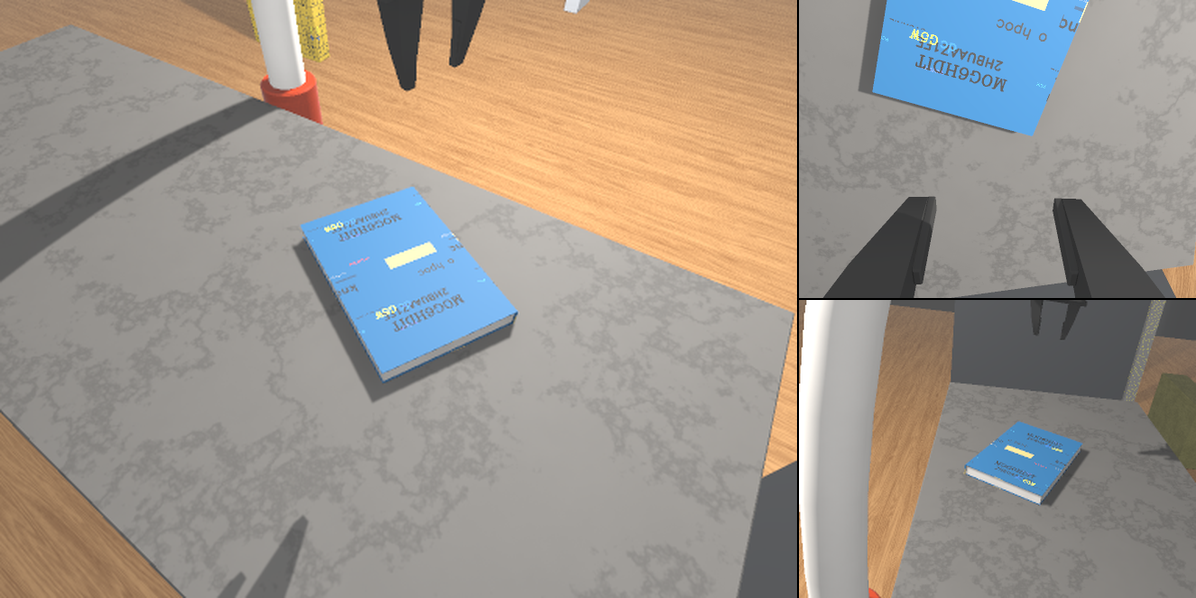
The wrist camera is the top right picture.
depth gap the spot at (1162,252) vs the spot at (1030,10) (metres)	0.166
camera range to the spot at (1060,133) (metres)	0.376
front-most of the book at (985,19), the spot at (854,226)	book at (985,19)
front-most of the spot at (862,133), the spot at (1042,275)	spot at (862,133)
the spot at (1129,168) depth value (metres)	0.398
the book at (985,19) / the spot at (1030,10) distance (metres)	0.036
